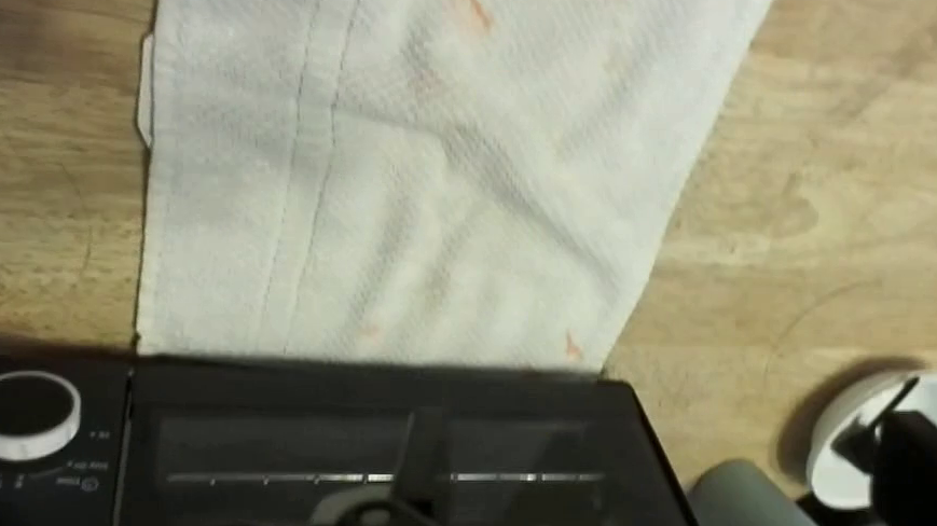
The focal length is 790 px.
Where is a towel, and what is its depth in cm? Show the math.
Location: (427, 112)
Edge pixels: (151, 157), (694, 160)
Size in pixels = sqrt((694 - 151)^2 + (160 - 157)^2) = 543 px
Physical size ≈ 27.8 cm
Depth = focal length * physical size / size in pixels = 790 * 27.8 / 543 = 40.4 cm
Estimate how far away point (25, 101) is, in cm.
33.3
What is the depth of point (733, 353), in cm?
54.7
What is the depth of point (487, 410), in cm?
45.5
